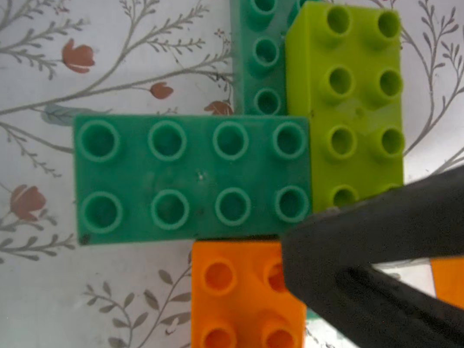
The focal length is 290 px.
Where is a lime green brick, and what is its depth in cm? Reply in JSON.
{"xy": [341, 40], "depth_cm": 7.8}
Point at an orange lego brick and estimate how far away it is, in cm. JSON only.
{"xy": [248, 317], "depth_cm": 7.3}
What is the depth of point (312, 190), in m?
0.078
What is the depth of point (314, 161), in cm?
7.8
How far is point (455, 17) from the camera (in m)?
0.134
